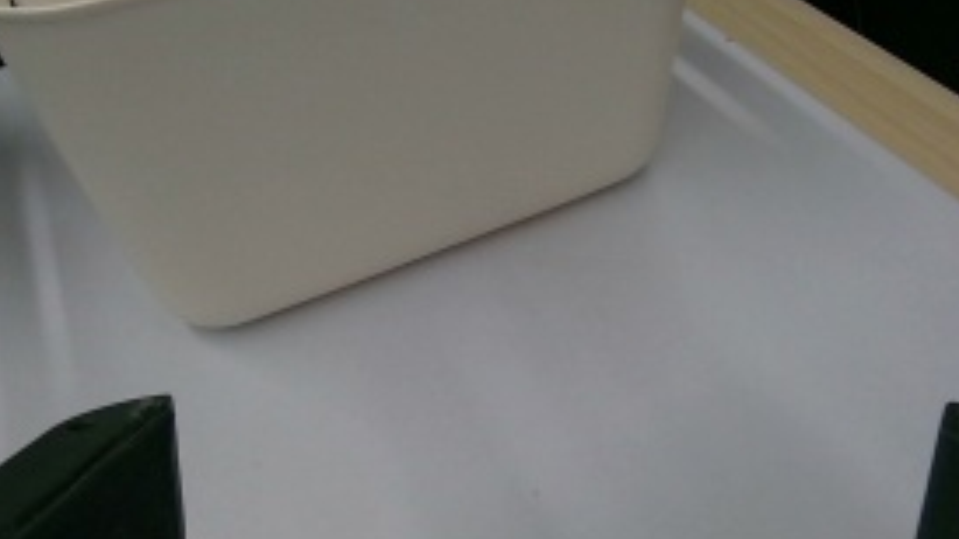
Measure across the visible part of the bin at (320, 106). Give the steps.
Actual span: about 24.0 cm
Edges: (50, 134), (656, 134)
Span in the image = 656 - 50 = 606 px
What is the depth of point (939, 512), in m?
0.08
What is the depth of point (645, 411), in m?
0.29
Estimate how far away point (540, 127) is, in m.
0.30
